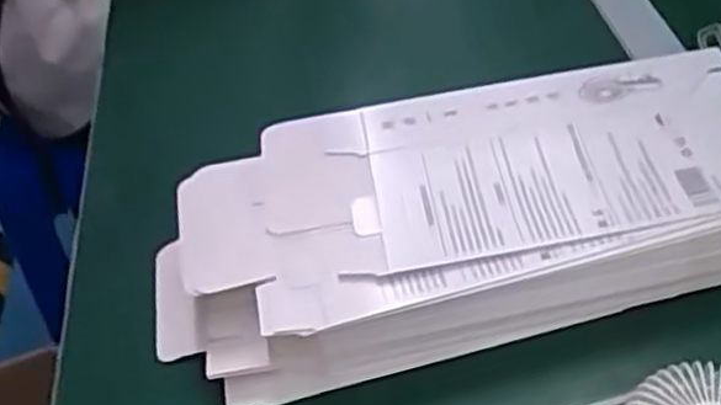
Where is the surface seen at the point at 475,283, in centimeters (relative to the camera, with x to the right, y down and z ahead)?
(5.7, 4.1, 41.6)

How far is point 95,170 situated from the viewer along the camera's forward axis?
1129mm

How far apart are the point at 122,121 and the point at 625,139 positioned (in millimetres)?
772

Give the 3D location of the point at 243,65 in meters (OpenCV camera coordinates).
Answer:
(-0.137, -0.162, 1.032)

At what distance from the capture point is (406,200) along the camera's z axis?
0.466 m

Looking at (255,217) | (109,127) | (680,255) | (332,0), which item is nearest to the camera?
(680,255)

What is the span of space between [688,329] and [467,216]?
0.134 m

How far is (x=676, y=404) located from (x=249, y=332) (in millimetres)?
223

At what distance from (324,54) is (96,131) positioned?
30.1cm

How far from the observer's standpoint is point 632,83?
495 mm

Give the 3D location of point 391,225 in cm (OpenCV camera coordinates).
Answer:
(1.7, 1.3, 45.4)

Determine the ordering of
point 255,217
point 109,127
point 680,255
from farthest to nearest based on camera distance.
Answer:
point 109,127 > point 255,217 > point 680,255

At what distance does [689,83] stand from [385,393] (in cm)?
25.8

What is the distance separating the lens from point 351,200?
0.466 meters

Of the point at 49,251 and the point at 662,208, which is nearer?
the point at 662,208

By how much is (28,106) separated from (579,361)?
81.9 cm

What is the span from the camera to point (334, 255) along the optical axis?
44.3 cm

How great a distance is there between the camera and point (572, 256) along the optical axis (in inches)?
16.34

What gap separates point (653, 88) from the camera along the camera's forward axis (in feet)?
1.618

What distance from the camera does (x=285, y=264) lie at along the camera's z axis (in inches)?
17.60

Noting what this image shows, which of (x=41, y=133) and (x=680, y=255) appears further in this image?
(x=41, y=133)

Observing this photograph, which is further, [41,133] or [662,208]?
[41,133]

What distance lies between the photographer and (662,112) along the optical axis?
0.475 meters
